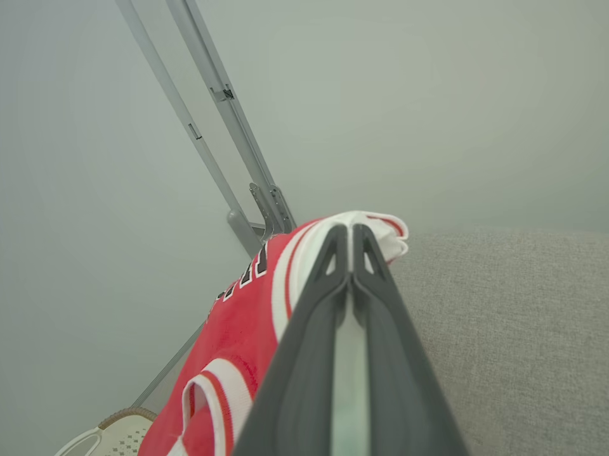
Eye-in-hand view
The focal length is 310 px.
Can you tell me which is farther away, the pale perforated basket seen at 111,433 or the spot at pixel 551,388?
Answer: pale perforated basket seen at 111,433
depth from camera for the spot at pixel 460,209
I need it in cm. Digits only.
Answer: 58.9
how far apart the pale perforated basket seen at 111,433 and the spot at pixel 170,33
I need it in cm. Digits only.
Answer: 72.5
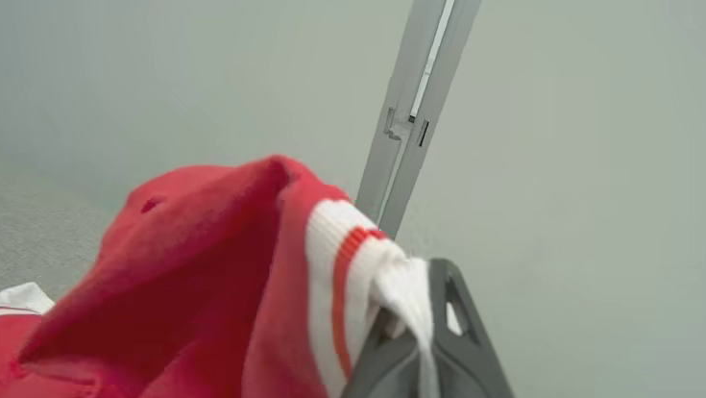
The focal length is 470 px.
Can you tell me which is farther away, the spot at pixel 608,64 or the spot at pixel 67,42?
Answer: spot at pixel 67,42
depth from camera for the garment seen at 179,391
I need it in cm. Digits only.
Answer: 15.1
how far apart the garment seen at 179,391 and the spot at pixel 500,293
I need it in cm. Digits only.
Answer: 56.5
